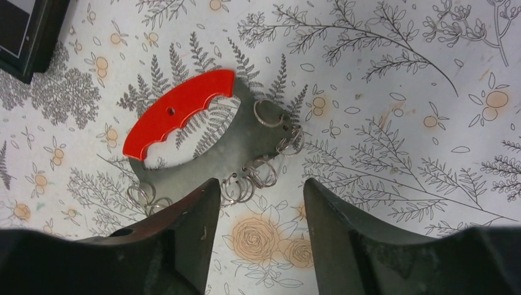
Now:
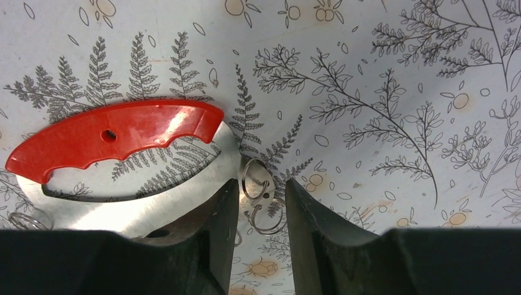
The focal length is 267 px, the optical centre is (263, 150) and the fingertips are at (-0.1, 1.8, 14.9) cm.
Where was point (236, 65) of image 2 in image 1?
[228, 38]
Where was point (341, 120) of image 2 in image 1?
[315, 45]
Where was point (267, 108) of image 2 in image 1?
[258, 58]
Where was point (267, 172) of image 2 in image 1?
[278, 108]
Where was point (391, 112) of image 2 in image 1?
[352, 23]
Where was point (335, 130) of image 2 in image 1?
[314, 55]
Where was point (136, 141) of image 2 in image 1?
[186, 110]
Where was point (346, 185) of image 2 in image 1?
[348, 100]
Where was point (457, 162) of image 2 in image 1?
[448, 40]
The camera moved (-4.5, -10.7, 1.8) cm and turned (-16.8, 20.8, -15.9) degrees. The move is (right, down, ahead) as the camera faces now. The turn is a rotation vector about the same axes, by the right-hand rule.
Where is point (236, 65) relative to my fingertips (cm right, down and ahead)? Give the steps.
Same point in image 1: (228, 38)
Lens distortion: small
Corrected for the turn = (228, 38) rotated by (16.8, -20.8, 15.9) degrees = (159, -115)
Disparity in y = -115 - 65 = -180 px
Pixels from centre = -115 - 150 = -265 px
Depth = (focal length · move down - pixels from centre · move ahead) / disparity = (267 · (-10.7) - (-265) · 1.8) / (-180) = (-2856.9 - (-477)) / (-180) = -2379.9 / (-180) = 13.2 cm
Right of the camera = (x - centre x) · depth / focal length = (236 - 263) · 13.2 / 267 = -1.3 cm
Down from the camera = (y - centre y) · depth / focal length = (65 - 150) · 13.2 / 267 = -4.2 cm
From the fingertips = (right, down, depth) - fingertips = (-1.3, -4.2, 13.2) - (-0.1, 1.8, 14.9) = (-1.2, -6.0, -1.7) cm
Between the fingers? no
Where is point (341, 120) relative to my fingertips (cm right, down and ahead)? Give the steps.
Same point in image 1: (315, 45)
Lens distortion: small
Corrected for the turn = (315, 45) rotated by (16.8, -20.8, 15.9) degrees = (261, -47)
Disparity in y = -47 - 120 = -167 px
Pixels from centre = -47 - 150 = -197 px
Depth = (focal length · move down - pixels from centre · move ahead) / disparity = (267 · (-10.7) - (-197) · 1.8) / (-167) = (-2856.9 - (-354.6)) / (-167) = -2502.3 / (-167) = 15.0 cm
Right of the camera = (x - centre x) · depth / focal length = (341 - 263) · 15.0 / 267 = 4.4 cm
Down from the camera = (y - centre y) · depth / focal length = (120 - 150) · 15.0 / 267 = -1.7 cm
From the fingertips = (right, down, depth) - fingertips = (4.4, -1.7, 15.0) - (-0.1, 1.8, 14.9) = (4.5, -3.5, 0.1) cm
Between the fingers? no
